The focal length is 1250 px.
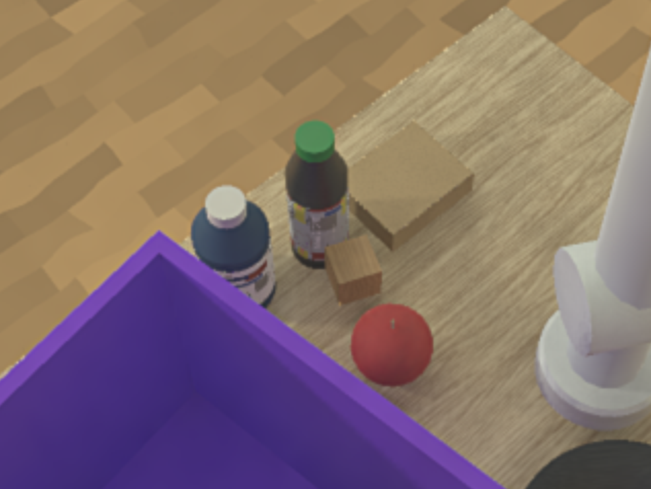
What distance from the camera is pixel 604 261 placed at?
837 millimetres

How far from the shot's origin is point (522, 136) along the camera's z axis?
44.46 inches

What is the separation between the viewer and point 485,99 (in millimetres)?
1152

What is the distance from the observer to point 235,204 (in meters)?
0.943

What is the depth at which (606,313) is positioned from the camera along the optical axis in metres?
0.850

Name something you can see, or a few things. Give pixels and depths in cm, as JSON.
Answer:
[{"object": "box", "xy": [405, 185], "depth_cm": 107.1}, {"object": "block", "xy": [354, 270], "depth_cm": 102.0}, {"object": "bottle", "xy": [317, 194], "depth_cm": 96.6}]

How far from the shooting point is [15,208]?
76.43 inches

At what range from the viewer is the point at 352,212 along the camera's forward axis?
1088 mm
